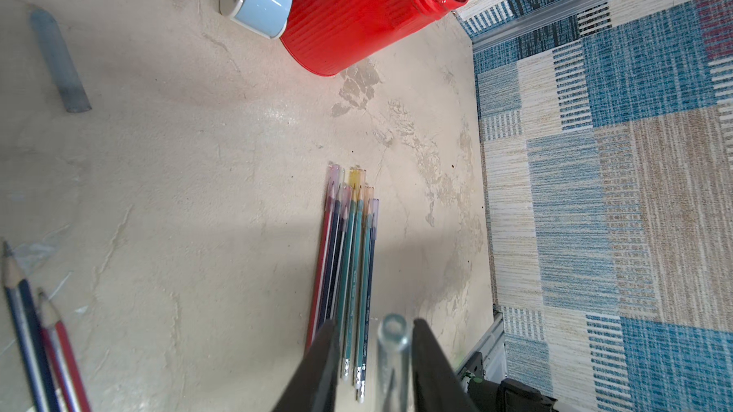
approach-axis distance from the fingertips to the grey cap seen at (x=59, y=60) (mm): 86
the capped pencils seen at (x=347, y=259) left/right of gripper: left
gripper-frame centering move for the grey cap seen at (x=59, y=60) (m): 0.162 to the left, 0.076 up
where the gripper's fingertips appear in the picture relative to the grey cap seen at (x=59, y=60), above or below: below
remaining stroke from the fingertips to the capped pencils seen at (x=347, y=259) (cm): 15.4
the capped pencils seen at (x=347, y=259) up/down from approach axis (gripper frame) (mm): 109 down
